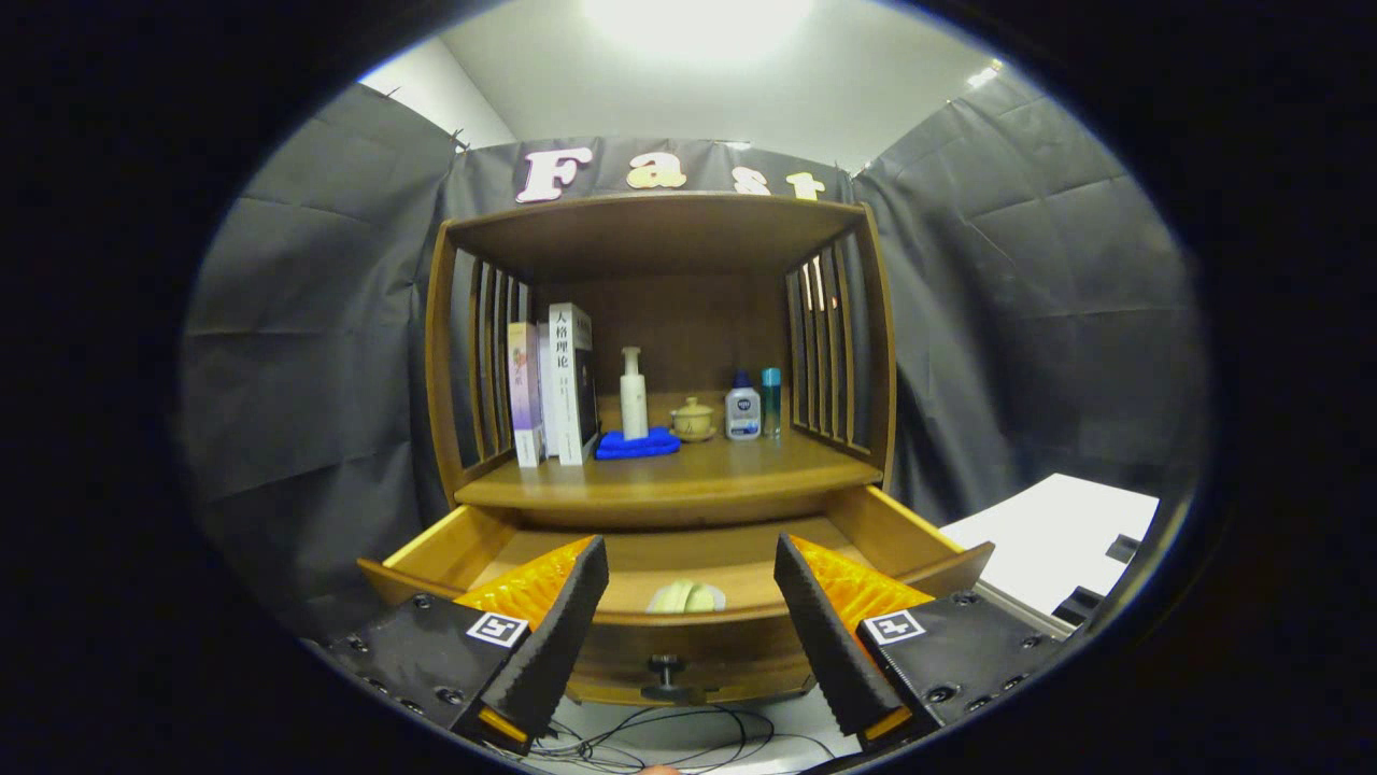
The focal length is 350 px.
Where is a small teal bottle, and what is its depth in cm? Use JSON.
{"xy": [771, 372], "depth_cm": 62.6}
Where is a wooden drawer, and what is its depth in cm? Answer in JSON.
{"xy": [734, 558], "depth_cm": 39.7}
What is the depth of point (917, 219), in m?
1.01
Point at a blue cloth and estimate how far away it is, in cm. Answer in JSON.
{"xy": [662, 442], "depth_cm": 55.8}
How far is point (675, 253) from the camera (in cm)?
54.1
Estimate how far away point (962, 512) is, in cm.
82.7
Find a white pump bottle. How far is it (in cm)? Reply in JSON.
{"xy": [633, 380], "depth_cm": 59.6}
